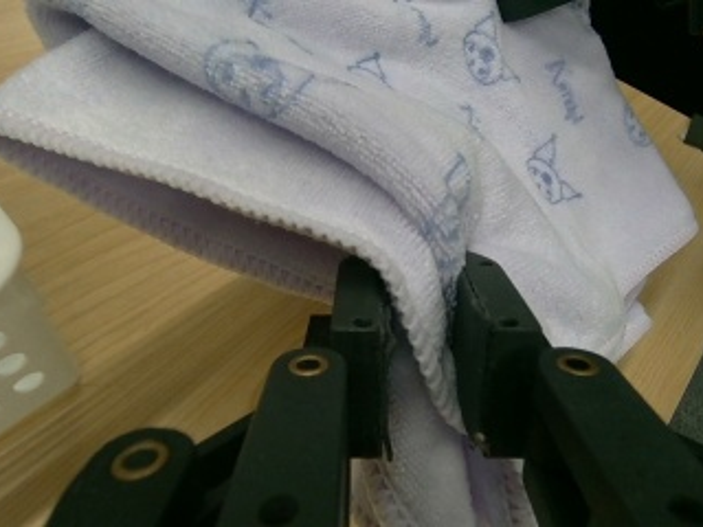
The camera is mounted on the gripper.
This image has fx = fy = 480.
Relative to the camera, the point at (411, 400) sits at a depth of 9.4 cm.
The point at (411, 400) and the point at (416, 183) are 4.3 cm apart.
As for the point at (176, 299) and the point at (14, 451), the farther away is the point at (176, 299).
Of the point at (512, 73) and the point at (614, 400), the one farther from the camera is the point at (512, 73).
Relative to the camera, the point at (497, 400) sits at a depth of 7.8 cm.
